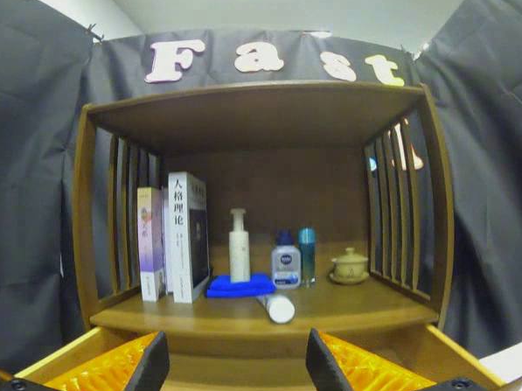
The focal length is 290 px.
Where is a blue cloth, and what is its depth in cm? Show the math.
Pixel: (228, 289)
Edge pixels: (208, 287), (274, 283)
Size in the image = √((274 − 208)² + (287 − 283)²) = 66 px
Real size ≈ 12.9 cm
Depth = focal length × real size / size in the image = 290 × 12.9 / 66 = 56.7 cm
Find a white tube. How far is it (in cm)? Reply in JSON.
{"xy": [277, 307], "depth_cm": 38.1}
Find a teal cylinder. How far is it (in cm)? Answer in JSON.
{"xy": [307, 254], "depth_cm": 59.1}
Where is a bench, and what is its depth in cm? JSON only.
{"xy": [340, 317], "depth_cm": 38.4}
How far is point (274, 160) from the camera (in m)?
0.70
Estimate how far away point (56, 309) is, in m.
0.78
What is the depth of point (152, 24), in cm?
227.9
